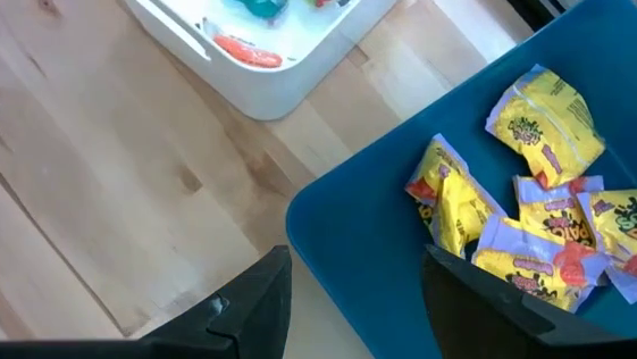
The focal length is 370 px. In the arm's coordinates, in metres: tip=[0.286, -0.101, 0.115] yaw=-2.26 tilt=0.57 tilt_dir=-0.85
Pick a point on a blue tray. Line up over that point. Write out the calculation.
Blue tray: pixel (357, 232)
Where the gripper would land: (327, 272)
Offset right in the picture ≈ 0.019 m
Offset up in the picture ≈ 0.026 m
Picture right, in the arm's axes = (cos(yaw), sin(yaw)) = (cos(-2.26), sin(-2.26)) = (-0.636, -0.772)
Picture up, in the arm's axes = (-sin(yaw), cos(yaw)) = (0.772, -0.636)
Move = offset right × picture right + offset up × picture up = 0.019 × (-0.636, -0.772) + 0.026 × (0.772, -0.636) = (0.008, -0.031) m
Target = tip + move = (0.286, -0.101) + (0.008, -0.031) = (0.294, -0.132) m
Distance to move = √(0.008² + (-0.031)²) = 0.032 m
Lined up before moving (within 0.02 m)? 0.032 ≥ 0.02, so no
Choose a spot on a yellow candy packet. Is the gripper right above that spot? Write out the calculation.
Yellow candy packet: pixel (454, 202)
Where the gripper would land: (327, 272)
Offset right in the picture ≈ 0.071 m
Offset up in the picture ≈ 0.040 m
Picture right, in the arm's axes = (cos(yaw), sin(yaw)) = (cos(-2.26), sin(-2.26)) = (-0.636, -0.772)
Picture up, in the arm's axes = (-sin(yaw), cos(yaw)) = (0.772, -0.636)
Move = offset right × picture right + offset up × picture up = 0.071 × (-0.636, -0.772) + 0.040 × (0.772, -0.636) = (-0.014, -0.080) m
Target = tip + move = (0.286, -0.101) + (-0.014, -0.080) = (0.272, -0.181) m
Distance to move = √((-0.014)² + (-0.080)²) = 0.081 m
Lined up (within 0.02 m)? 0.081 ≥ 0.02, so no
